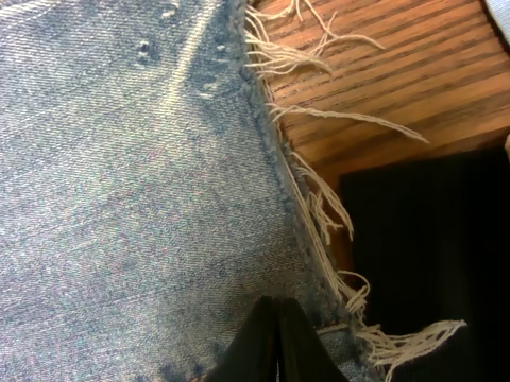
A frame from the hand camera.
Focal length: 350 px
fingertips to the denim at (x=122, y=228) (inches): 2
